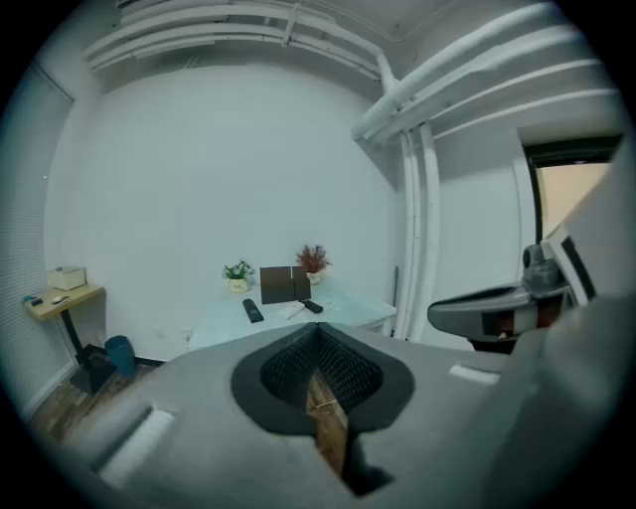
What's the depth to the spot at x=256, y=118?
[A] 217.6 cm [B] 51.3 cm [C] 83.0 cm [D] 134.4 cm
[C]
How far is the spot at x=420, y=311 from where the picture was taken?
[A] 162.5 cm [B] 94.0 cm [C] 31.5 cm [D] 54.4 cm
[B]
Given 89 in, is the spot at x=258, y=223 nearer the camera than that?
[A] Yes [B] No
[A]
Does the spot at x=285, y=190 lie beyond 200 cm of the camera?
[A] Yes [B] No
[B]
